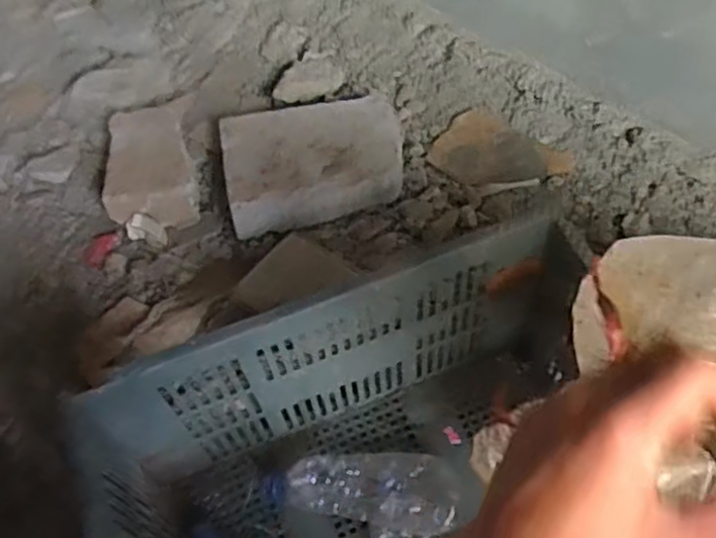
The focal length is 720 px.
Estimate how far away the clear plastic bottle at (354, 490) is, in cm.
79.6
